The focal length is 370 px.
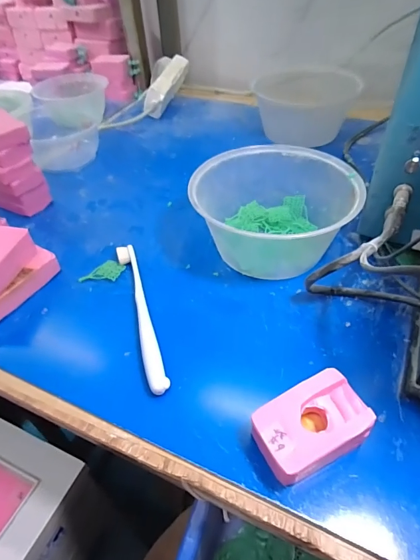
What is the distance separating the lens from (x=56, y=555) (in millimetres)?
410

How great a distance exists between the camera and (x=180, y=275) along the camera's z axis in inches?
15.39

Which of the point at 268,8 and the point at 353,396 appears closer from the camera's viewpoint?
the point at 353,396

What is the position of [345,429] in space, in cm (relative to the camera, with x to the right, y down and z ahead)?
(8.7, 9.7, 24.0)

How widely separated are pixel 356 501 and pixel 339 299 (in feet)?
0.569

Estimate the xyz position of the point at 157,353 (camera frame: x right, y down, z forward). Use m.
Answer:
(-0.044, 0.062, 0.313)

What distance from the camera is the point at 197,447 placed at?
0.266m

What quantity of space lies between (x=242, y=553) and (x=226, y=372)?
0.167 metres

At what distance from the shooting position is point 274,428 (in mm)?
245

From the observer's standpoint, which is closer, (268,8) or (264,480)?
(264,480)

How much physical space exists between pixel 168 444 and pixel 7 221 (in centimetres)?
34.1

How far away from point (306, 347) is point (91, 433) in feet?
0.613

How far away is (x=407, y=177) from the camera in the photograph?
1.105 feet

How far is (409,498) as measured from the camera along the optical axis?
0.239 meters

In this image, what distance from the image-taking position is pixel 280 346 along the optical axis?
1.069 ft

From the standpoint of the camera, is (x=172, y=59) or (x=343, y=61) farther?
(x=172, y=59)

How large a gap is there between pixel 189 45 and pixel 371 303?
0.676 m

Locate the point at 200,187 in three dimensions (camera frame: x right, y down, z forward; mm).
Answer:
(-10, -97, 391)

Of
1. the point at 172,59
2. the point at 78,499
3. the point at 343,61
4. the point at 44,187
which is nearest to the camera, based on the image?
the point at 78,499

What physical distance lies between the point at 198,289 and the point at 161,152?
1.003 ft

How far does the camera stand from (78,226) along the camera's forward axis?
46.6 centimetres

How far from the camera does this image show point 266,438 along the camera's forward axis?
24.1 centimetres

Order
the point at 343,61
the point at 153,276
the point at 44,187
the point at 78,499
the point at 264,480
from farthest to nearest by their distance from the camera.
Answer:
the point at 343,61
the point at 44,187
the point at 78,499
the point at 153,276
the point at 264,480
